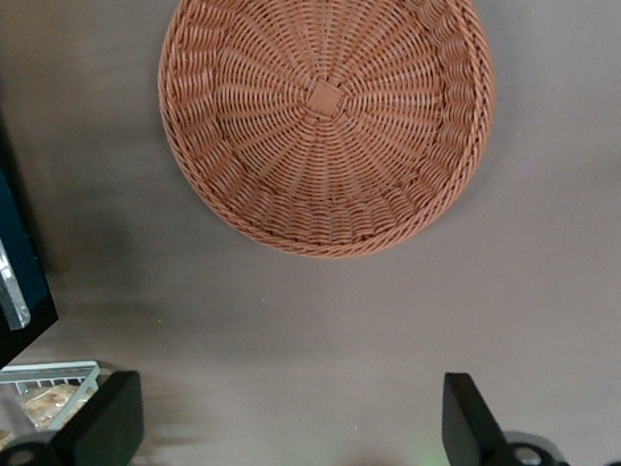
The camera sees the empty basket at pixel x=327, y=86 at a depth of 0.479 meters.
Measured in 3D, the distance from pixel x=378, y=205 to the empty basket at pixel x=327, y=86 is 0.126 meters.
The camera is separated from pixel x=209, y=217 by 0.568 meters.
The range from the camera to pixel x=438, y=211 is 0.465 meters.
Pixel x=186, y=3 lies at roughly 0.431 meters from the camera.
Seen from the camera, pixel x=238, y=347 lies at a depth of 0.635 meters.
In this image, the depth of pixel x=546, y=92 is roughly 0.463 meters.
